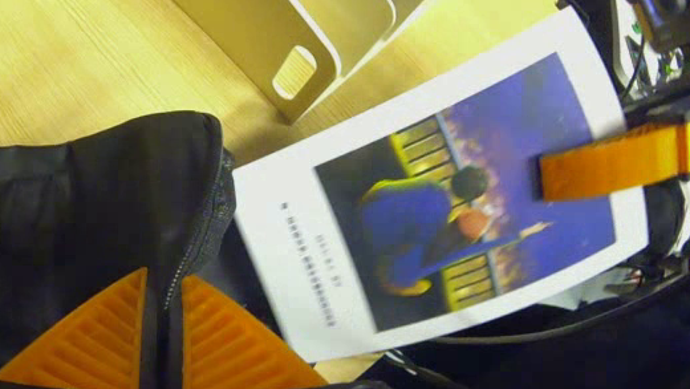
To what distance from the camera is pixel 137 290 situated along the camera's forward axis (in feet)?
0.38

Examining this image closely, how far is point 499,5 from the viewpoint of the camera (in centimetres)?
57.3

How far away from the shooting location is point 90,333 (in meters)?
0.09

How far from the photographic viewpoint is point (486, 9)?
21.88 inches

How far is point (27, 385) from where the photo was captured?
5.9 centimetres

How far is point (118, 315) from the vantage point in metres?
0.10

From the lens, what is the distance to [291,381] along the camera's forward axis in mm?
93

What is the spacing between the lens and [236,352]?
0.10 m

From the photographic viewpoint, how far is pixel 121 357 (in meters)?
0.09
